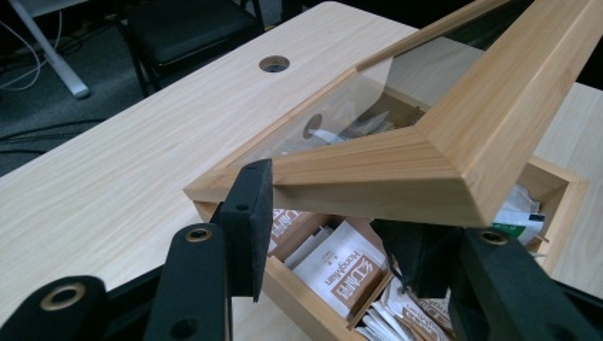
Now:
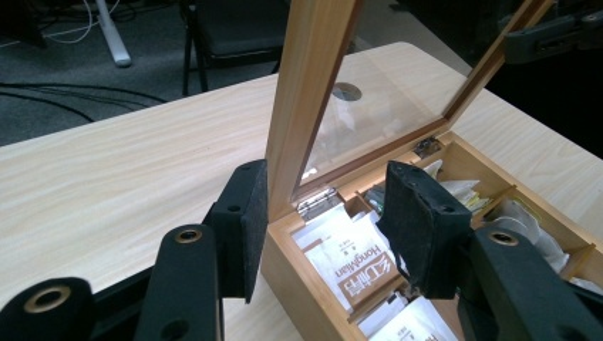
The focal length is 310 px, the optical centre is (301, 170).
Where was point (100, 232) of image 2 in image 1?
[67, 246]
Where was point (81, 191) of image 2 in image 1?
[43, 216]
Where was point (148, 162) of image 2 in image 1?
[100, 176]
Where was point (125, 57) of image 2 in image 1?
[83, 88]
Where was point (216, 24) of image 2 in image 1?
[156, 32]
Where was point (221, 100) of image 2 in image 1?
[157, 103]
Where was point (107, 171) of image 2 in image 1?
[63, 193]
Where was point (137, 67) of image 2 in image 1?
[97, 95]
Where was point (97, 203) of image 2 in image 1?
[60, 223]
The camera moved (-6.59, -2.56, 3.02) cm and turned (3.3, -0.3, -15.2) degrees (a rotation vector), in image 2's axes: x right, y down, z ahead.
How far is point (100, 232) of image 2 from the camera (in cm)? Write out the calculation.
Same point in image 1: (67, 246)
Lens distortion: small
Without the rotation = (67, 246) rotated by (-3.3, 0.3, 15.2) degrees = (53, 200)
Shift in x = 53 - 100 = -47 px
Pixels from centre = 53 - 301 = -248 px
Depth = (focal length * move right - pixels from centre * move ahead) / shift = (310 * (-6.59) - (-248) * 3.02) / (-47) = (-2042.9 - (-748.96)) / (-47) = -1293.94 / (-47) = 27.5 cm
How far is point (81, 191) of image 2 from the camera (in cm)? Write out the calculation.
Same point in image 1: (43, 216)
Lens distortion: small
Without the rotation = (43, 216) rotated by (-3.3, 0.3, 15.2) degrees = (39, 165)
Shift in x = 39 - 81 = -42 px
Pixels from centre = 39 - 301 = -262 px
Depth = (focal length * move right - pixels from centre * move ahead) / shift = (310 * (-6.59) - (-262) * 3.02) / (-42) = (-2042.9 - (-791.24)) / (-42) = -1251.66 / (-42) = 29.8 cm
